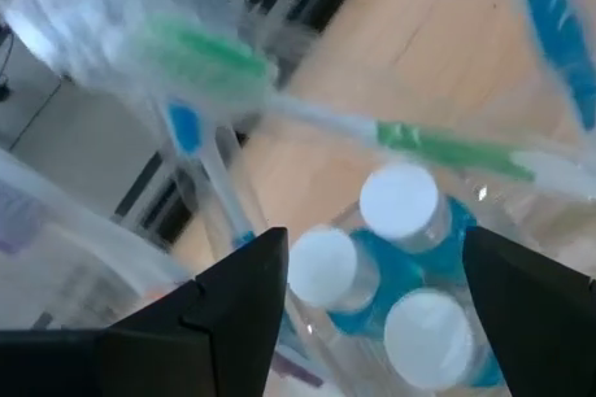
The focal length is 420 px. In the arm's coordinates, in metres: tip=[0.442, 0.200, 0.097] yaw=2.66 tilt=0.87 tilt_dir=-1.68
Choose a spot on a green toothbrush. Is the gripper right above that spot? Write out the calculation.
Green toothbrush: pixel (225, 74)
Spot straight below the gripper: (389, 253)
Gap right in the image: about -0.014 m
Gap up in the image: about 0.022 m
Image right, in the arm's axes = (cos(yaw), sin(yaw)) = (cos(2.66), sin(2.66)) = (-0.886, 0.463)
Image up, in the arm's axes = (-sin(yaw), cos(yaw)) = (-0.463, -0.886)
Move = gap right * image right + gap up * image up = -0.014 * (-0.886, 0.463) + 0.022 * (-0.463, -0.886) = (0.002, -0.026) m
Goal = tip + move = (0.442, 0.200) + (0.002, -0.026) = (0.444, 0.174) m
Distance to move = sqrt(0.002^2 + (-0.026)^2) = 0.026 m
Lined up (within 0.02 m)? 0.026 >= 0.02, so no
